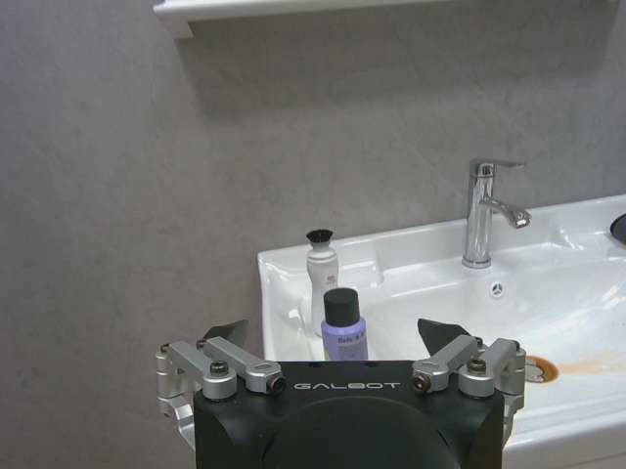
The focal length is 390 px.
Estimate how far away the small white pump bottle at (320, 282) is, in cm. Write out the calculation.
Real span ≈ 3.3 cm
Opposite edges: (311, 282), (336, 282)
Span in pixels = 336 − 311 = 25 px
Depth = focal length × real span ÷ span in pixels = 390 × 3.3 ÷ 25 = 51.5 cm
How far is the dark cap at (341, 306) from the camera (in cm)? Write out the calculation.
Real span ≈ 3.6 cm
Opposite edges: (340, 288), (343, 325)
Span in pixels = √((343 − 340)² + (325 − 288)²) = 37 px
Depth = focal length × real span ÷ span in pixels = 390 × 3.6 ÷ 37 = 37.9 cm
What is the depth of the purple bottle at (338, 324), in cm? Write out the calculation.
Real span ≈ 4.3 cm
Opposite edges: (321, 326), (365, 323)
Span in pixels = √((365 − 321)² + (326 − 323)²) = 44 px
Depth = focal length × real span ÷ span in pixels = 390 × 4.3 ÷ 44 = 38.1 cm
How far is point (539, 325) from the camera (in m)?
0.662
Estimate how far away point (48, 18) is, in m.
0.560
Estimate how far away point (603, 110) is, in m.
0.747
